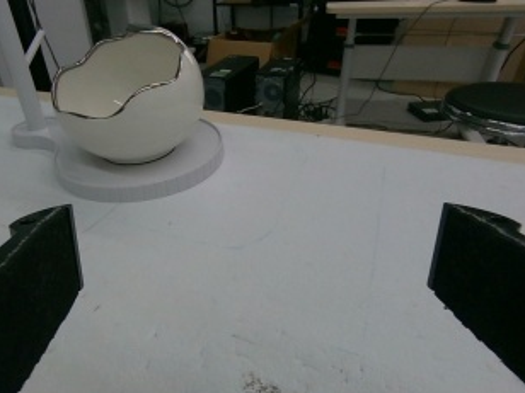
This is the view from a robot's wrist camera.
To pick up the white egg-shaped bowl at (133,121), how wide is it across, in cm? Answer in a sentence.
The breadth of the white egg-shaped bowl at (133,121) is about 12.3 cm.

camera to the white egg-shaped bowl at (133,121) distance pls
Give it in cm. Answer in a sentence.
The white egg-shaped bowl at (133,121) is at a depth of 28.8 cm.

